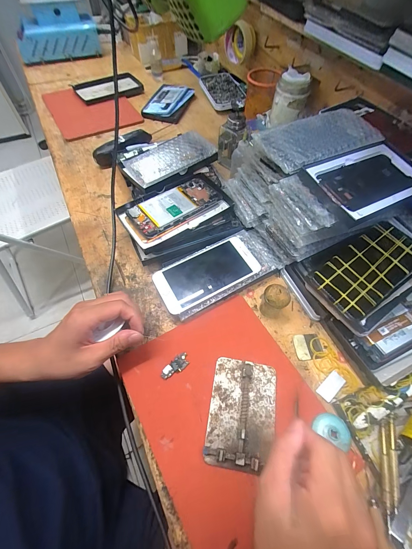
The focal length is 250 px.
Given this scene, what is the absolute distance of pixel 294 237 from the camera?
354 millimetres

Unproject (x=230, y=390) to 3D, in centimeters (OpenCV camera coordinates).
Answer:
(3.1, 14.9, 31.8)

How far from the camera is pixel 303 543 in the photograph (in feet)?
0.579

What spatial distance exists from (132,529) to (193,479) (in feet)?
0.698

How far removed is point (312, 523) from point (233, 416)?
13.3 cm

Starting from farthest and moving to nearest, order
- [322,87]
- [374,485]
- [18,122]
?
1. [18,122]
2. [322,87]
3. [374,485]

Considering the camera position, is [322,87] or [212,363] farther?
[322,87]

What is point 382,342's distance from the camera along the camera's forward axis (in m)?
0.326

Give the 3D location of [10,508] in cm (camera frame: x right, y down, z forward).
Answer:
(-19.7, 23.6, 25.0)

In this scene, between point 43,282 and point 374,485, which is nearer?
point 374,485

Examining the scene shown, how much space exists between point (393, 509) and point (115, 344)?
33.7 centimetres

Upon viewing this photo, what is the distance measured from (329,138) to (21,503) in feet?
1.852

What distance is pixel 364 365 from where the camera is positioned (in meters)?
0.321

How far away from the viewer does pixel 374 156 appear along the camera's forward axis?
13.81 inches

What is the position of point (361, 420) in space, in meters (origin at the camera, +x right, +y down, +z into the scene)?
(0.184, 0.172, 0.293)

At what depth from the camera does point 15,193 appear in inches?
34.43

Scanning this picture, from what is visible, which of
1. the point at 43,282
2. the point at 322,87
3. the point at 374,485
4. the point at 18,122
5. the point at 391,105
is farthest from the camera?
the point at 18,122

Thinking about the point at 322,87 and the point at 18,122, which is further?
the point at 18,122

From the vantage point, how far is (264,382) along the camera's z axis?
1.065 ft

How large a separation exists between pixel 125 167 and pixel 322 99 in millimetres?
444

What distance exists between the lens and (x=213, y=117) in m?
0.652

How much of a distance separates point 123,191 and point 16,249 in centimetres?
98.9

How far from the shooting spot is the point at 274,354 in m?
0.350
